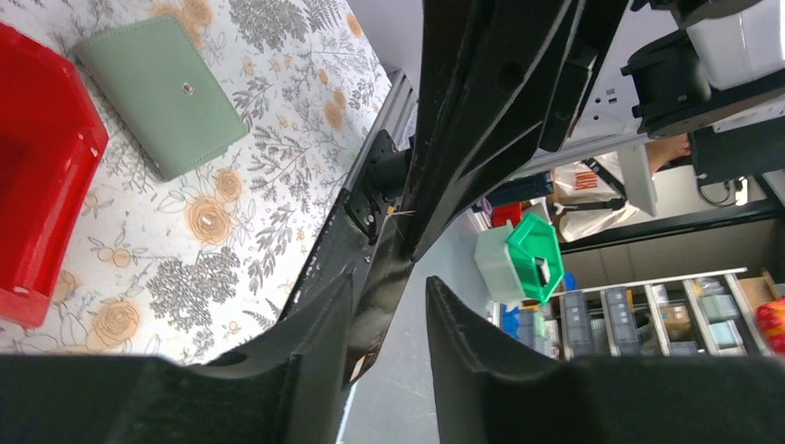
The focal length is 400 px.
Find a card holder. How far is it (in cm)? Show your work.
Position in the image: (151, 74)
Endpoints: (122, 118), (203, 63)
Apparent span = √((203 - 122)² + (118 - 63)²) = 98 px
Physical span ≈ 7.5 cm
Distance from the camera = focal length · physical span / apparent span = 400 · 7.5 / 98 = 30.6 cm
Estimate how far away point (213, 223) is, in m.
0.339
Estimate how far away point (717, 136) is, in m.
0.858
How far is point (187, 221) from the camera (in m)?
0.317
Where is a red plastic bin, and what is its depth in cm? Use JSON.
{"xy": [53, 131], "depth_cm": 22.5}
